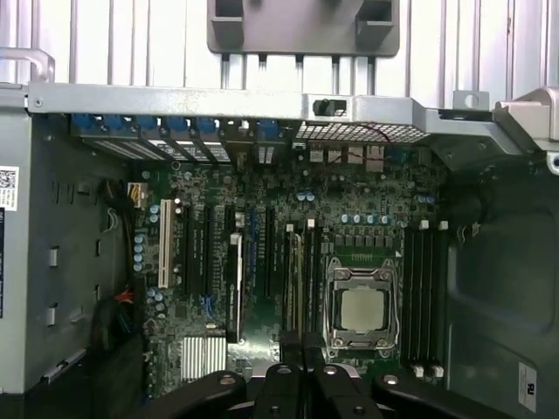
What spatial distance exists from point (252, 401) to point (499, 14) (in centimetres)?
47.4

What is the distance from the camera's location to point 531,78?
1.269ft

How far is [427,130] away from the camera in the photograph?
0.728 ft

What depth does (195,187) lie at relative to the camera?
13.72 inches

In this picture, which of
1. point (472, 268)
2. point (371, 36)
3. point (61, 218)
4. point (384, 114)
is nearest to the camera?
point (384, 114)

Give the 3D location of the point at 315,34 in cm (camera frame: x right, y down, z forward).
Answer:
(4.0, -19.3, 36.9)

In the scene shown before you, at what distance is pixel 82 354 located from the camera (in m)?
0.26

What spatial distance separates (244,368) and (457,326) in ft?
0.71

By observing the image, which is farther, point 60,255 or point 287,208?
point 287,208

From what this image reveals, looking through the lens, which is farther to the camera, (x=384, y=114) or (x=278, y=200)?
(x=278, y=200)

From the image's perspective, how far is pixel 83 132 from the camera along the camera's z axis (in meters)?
0.23

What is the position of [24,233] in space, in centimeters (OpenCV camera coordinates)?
(-14.8, 1.1, 19.9)

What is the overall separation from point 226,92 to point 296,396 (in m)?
0.16

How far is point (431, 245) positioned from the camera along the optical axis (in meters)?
0.36

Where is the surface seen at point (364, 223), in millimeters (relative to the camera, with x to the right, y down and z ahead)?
(89, 9, 356)

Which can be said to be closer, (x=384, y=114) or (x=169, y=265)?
(x=384, y=114)

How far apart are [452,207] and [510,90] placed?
0.520ft

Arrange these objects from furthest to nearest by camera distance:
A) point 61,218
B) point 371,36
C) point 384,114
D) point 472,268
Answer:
point 371,36 > point 472,268 > point 61,218 > point 384,114

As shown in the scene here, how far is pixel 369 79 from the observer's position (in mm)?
377

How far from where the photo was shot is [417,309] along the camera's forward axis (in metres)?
0.36

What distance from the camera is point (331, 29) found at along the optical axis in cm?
36.9

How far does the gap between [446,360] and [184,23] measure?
45.1 centimetres

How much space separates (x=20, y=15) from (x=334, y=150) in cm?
35.7
